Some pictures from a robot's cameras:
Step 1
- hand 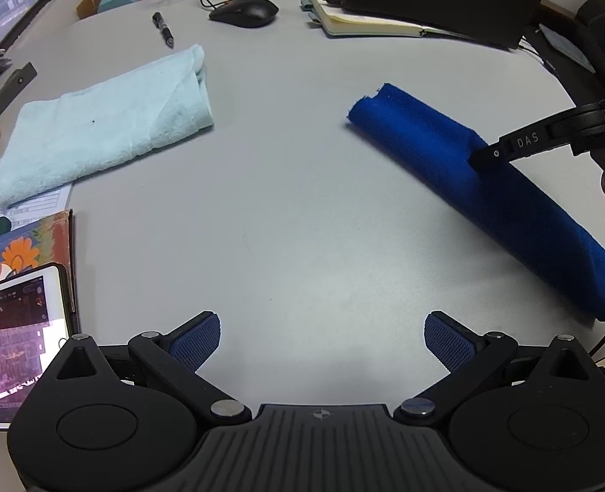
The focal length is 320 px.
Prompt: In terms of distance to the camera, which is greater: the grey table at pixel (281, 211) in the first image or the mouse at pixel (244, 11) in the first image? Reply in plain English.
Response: The mouse is farther.

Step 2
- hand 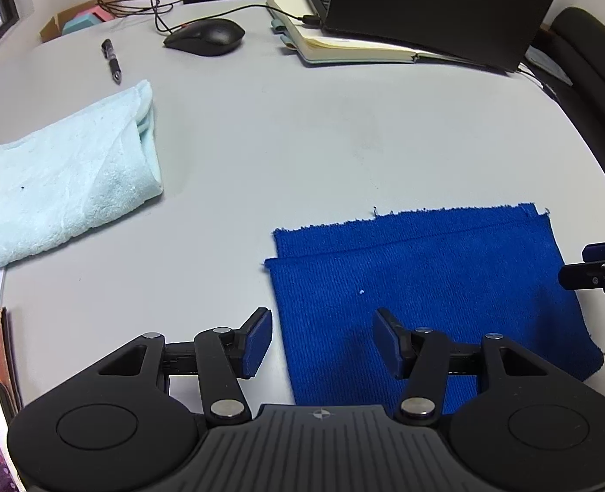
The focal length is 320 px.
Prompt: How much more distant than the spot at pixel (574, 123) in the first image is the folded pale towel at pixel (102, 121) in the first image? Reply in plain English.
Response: It's 0.156 metres deeper.

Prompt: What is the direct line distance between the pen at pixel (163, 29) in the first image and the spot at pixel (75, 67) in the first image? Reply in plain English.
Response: It's about 0.161 metres.

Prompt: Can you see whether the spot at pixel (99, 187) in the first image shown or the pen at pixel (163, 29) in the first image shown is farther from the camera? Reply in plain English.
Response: The pen at pixel (163, 29) in the first image shown.

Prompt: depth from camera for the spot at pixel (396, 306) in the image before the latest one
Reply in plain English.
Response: Roughly 0.240 metres.

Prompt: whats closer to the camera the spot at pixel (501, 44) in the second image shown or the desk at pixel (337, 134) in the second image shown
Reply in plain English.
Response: The desk at pixel (337, 134) in the second image shown is closer.

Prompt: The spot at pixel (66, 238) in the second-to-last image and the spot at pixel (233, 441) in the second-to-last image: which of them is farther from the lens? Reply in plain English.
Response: Looks like the spot at pixel (66, 238) in the second-to-last image.

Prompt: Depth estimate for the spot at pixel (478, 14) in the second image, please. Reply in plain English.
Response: It's 0.288 metres away.

